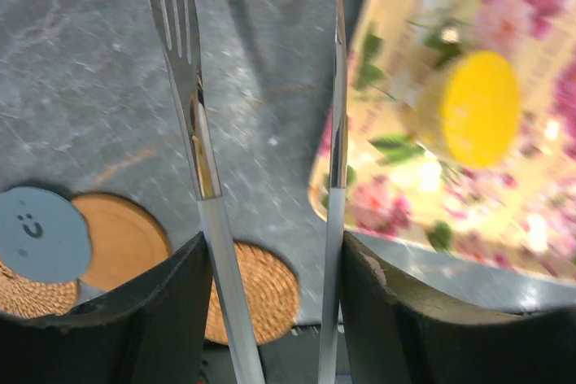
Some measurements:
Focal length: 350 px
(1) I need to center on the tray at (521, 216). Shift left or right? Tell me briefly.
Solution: Right, as far as I can tell.
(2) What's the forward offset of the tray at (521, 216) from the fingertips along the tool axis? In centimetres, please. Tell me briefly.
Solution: 5.5 centimetres or so.
